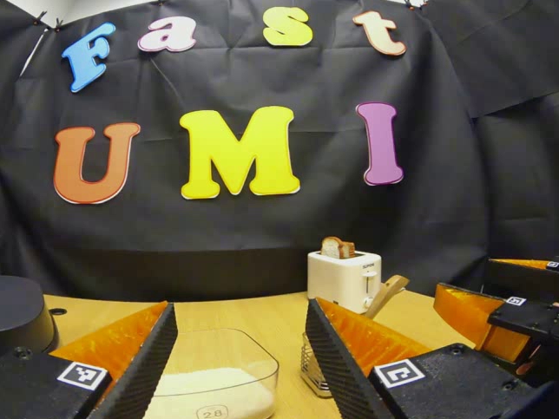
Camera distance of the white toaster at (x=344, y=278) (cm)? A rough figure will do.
Estimated at 56 cm.

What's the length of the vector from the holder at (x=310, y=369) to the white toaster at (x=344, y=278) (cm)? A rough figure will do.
Roughly 27 cm in a straight line.

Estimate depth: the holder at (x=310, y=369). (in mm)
Roughly 319 mm from the viewpoint.

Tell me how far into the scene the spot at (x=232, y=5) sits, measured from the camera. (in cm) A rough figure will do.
About 74 cm from the camera.

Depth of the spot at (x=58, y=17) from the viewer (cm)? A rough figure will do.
66 cm or so.

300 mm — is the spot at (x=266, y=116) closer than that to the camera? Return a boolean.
False

